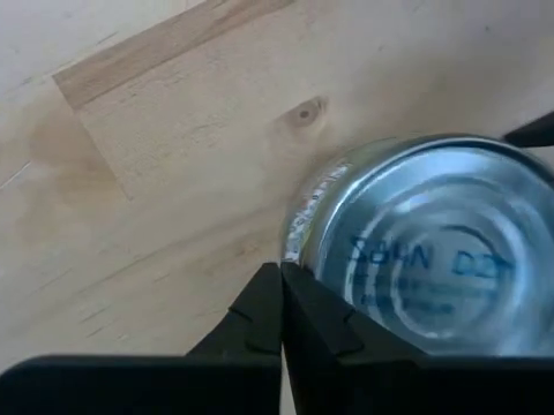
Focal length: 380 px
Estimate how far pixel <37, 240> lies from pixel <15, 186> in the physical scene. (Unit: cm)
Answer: roughly 1.7 centimeters
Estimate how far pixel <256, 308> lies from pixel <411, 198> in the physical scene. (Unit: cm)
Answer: roughly 6.0 centimeters
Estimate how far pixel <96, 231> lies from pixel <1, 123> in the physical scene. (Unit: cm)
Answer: roughly 4.1 centimeters
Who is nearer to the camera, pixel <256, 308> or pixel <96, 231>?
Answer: Pixel <256, 308>, by the look of it.
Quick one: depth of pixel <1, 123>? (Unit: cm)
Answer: Looks like 10.1 centimeters.
